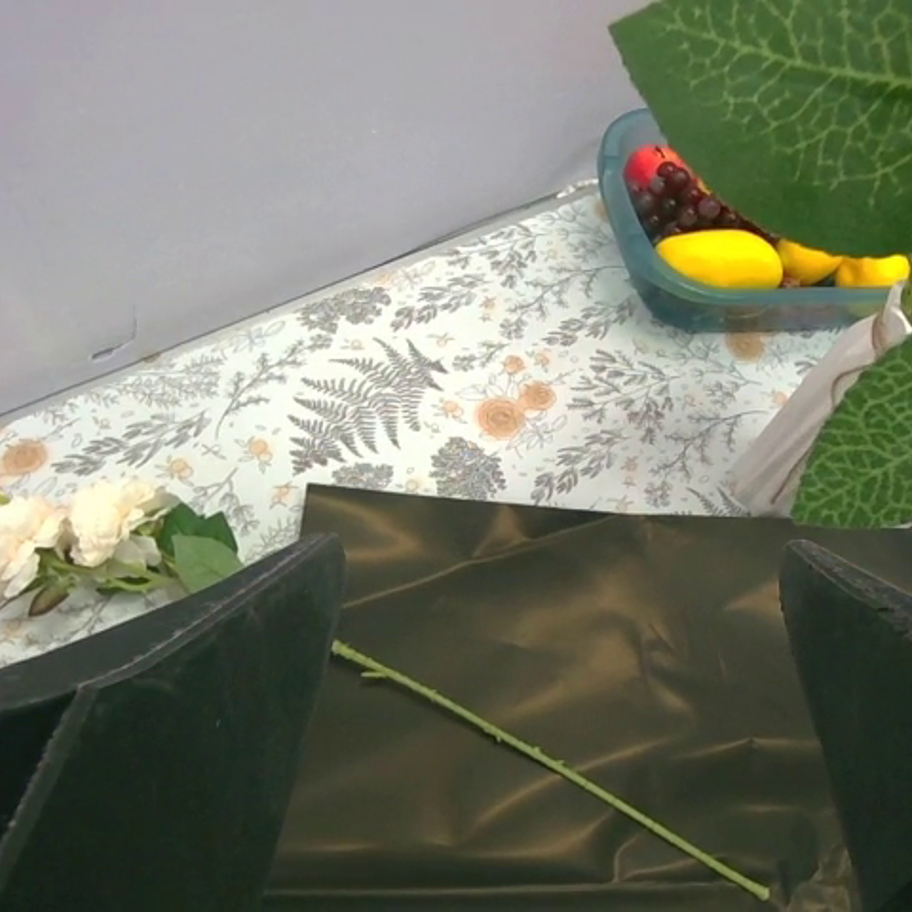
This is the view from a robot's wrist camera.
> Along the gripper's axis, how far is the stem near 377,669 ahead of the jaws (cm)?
about 13.4 cm
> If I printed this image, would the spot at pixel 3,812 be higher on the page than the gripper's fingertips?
no
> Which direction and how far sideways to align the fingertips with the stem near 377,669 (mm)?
129 mm to the left
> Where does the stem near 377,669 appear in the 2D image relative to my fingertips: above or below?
below
